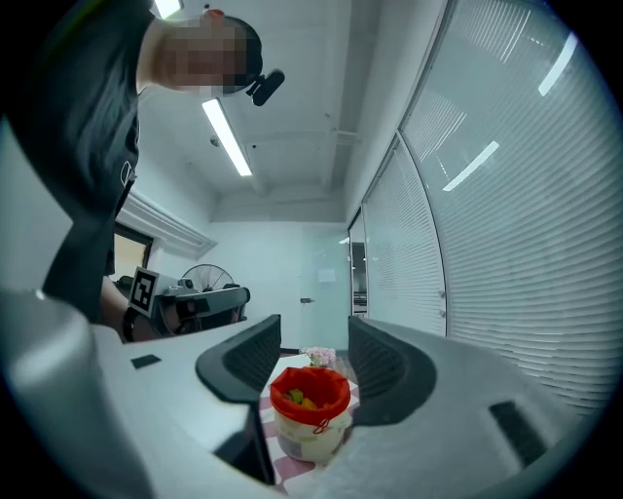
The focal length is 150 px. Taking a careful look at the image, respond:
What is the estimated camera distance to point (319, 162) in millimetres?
2433

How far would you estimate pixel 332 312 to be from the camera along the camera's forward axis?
2.345m

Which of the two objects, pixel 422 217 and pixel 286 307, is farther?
pixel 286 307

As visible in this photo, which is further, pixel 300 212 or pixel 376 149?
pixel 300 212

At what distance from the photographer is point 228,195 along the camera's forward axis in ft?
10.336

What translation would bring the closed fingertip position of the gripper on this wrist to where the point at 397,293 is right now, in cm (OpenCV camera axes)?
(66.8, 32.7, 91.9)

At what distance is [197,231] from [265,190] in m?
1.628

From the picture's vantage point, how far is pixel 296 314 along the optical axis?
236.3 centimetres

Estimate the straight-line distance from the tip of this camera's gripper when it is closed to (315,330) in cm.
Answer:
257.8

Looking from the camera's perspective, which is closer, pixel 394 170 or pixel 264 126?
pixel 394 170

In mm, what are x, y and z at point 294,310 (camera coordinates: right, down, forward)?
(-323, 1118, 2382)

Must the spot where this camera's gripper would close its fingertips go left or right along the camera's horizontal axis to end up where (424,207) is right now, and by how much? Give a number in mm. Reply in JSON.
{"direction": "right", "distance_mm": 673}

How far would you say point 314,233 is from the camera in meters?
2.744

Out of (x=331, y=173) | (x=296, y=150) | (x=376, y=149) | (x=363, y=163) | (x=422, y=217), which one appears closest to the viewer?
(x=422, y=217)

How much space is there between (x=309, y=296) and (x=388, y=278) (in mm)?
1561

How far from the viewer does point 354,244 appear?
2696 mm

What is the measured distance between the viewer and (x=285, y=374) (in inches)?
11.47

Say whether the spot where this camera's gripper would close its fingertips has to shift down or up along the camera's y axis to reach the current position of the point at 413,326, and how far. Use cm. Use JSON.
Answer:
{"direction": "down", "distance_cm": 47.4}

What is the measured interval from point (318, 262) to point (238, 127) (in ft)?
8.307

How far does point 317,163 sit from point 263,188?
1.278m

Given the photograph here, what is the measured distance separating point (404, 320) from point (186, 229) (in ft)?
10.294

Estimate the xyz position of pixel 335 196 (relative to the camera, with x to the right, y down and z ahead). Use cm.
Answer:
(46.7, -103.6, 299.1)

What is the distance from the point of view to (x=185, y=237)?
235.0 cm

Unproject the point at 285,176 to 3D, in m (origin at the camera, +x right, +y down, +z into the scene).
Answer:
(-0.562, -1.396, 2.802)

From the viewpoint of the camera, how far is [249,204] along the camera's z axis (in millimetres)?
3037

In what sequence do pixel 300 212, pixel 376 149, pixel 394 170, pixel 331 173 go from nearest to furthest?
1. pixel 394 170
2. pixel 376 149
3. pixel 331 173
4. pixel 300 212

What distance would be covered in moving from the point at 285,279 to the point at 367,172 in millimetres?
2093
